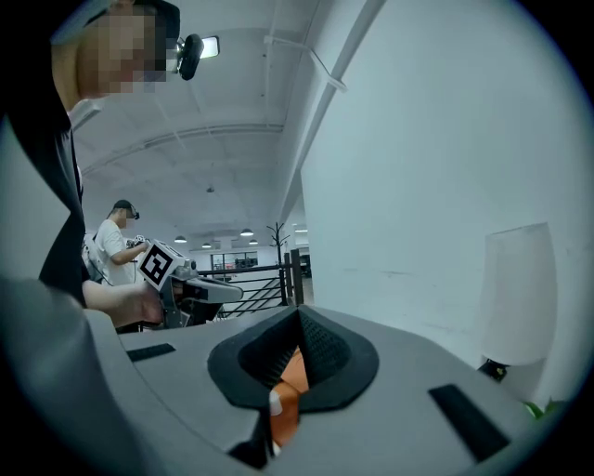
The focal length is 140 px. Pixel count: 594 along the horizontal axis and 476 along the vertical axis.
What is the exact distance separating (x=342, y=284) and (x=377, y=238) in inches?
16.82

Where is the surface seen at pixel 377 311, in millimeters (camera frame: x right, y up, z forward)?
(341, -327, 522)

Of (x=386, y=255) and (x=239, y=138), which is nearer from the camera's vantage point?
(x=386, y=255)

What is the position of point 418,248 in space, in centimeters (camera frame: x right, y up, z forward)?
(36.3, -3.5, 35.0)

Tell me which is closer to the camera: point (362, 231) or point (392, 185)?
point (392, 185)

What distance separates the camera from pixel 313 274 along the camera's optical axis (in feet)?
4.570

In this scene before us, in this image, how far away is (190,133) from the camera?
180.6 centimetres

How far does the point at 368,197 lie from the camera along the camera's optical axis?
1.846 feet

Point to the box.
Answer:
(290, 377)

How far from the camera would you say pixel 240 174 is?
340.4 cm

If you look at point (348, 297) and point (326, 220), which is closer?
point (348, 297)

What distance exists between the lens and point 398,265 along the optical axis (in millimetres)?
426

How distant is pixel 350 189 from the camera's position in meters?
0.686

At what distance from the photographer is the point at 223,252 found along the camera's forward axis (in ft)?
15.495

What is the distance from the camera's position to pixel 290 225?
4431 millimetres

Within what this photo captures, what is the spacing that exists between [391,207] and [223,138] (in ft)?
10.385

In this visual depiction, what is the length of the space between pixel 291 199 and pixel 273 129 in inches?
53.94

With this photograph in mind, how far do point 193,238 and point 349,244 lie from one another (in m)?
6.309
